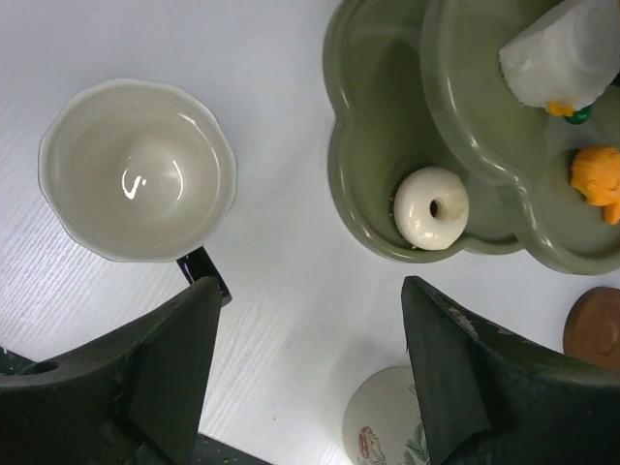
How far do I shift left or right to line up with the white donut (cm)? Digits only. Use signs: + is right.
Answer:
+9.6
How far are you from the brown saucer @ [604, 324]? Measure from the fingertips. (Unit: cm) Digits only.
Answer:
44.6
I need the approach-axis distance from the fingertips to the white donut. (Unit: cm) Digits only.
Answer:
15.7
